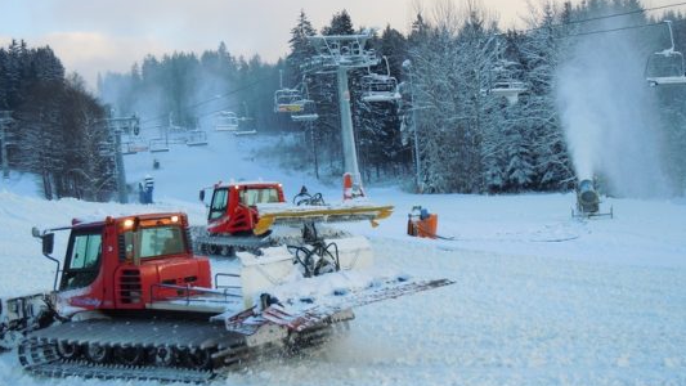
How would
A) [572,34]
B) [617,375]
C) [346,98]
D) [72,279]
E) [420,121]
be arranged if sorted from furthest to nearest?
[420,121] → [572,34] → [346,98] → [72,279] → [617,375]

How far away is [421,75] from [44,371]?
137 feet

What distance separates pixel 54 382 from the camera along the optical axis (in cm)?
914

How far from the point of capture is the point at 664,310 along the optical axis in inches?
469

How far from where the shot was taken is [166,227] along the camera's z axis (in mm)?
10636

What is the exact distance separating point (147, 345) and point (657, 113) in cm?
4231

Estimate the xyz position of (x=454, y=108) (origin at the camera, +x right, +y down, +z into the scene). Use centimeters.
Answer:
(736, -555, 4702)

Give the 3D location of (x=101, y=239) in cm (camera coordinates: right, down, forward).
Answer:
(-352, 68, 1029)

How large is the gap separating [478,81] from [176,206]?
21.3 metres

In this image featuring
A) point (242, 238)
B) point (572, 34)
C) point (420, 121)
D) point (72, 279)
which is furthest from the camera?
point (420, 121)

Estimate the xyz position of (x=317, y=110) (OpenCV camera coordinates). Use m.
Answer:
(-2.26, -7.29, 62.48)

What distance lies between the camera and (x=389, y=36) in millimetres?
66627

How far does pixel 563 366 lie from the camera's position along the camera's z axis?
863cm

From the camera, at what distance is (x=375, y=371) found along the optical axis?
8766 millimetres

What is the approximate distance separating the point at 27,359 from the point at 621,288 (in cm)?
1067

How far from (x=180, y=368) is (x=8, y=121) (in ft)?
217

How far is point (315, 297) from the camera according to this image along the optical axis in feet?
28.6

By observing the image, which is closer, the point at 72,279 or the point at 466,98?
the point at 72,279

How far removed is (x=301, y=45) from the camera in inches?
2675

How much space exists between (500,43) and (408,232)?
28.0m

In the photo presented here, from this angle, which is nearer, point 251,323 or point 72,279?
point 251,323

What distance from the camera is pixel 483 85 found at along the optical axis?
4499cm

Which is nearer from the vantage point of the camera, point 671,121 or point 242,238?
point 242,238
